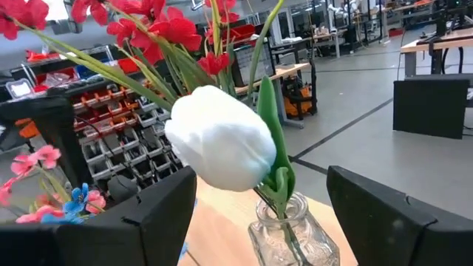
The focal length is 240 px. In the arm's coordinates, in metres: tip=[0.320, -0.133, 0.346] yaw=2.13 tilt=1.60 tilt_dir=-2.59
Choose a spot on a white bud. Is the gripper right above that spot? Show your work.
White bud: at (220, 148)
Where the gripper would land: below the picture
Gap right in the picture: about -0.016 m
Gap up in the picture: about 0.006 m
Picture right, in the arm's axes = (cos(yaw), sin(yaw)) = (cos(2.13), sin(2.13)) = (-0.531, 0.848)
Picture up, in the arm's axes = (-sin(yaw), cos(yaw)) = (-0.848, -0.531)
Move = gap right * picture right + gap up * picture up = -0.016 * (-0.531, 0.848) + 0.006 * (-0.848, -0.531) = (0.003, -0.017) m
Target = tip + move = (0.320, -0.133) + (0.003, -0.017) = (0.323, -0.150) m
Distance to move = sqrt(0.003^2 + (-0.017)^2) = 0.017 m
Lined up (within 0.02 m)? 0.017 < 0.02, so yes
